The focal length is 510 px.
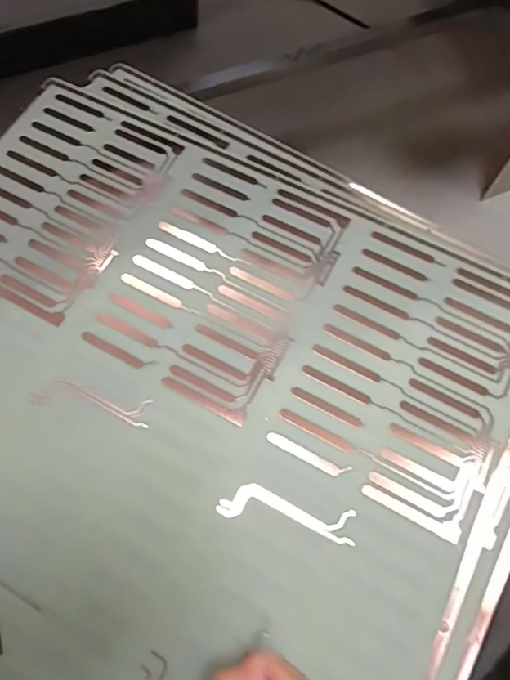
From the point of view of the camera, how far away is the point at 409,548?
0.350 meters

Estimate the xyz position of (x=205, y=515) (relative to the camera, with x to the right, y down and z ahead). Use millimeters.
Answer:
(-37, 120, 349)

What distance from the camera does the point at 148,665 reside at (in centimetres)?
31.1

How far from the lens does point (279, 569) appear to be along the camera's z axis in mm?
342

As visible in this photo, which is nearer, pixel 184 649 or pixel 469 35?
pixel 184 649

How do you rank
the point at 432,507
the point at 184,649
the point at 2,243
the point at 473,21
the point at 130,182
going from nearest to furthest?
the point at 184,649, the point at 432,507, the point at 2,243, the point at 130,182, the point at 473,21

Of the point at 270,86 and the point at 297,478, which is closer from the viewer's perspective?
the point at 297,478

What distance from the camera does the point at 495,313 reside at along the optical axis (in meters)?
0.428

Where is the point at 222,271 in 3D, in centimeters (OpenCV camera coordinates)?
(-3.0, -5.5, 41.6)

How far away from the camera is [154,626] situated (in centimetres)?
32.1

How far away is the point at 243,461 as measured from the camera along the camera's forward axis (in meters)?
0.364

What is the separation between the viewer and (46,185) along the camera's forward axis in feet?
1.408

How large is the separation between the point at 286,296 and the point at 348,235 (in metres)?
0.077

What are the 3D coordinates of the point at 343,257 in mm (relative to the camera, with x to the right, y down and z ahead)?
(67, -67, 432)

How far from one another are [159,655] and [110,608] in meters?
0.041

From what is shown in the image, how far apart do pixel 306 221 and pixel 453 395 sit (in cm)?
17.8

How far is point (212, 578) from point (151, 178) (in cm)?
32.5

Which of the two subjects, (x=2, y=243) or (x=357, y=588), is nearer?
(x=357, y=588)

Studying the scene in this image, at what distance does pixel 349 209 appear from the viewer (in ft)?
1.486

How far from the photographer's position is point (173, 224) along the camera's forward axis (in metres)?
0.424

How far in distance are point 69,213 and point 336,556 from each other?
338mm

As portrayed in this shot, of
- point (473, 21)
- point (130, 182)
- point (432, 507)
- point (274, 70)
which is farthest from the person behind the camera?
point (473, 21)

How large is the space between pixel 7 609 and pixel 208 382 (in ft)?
0.653
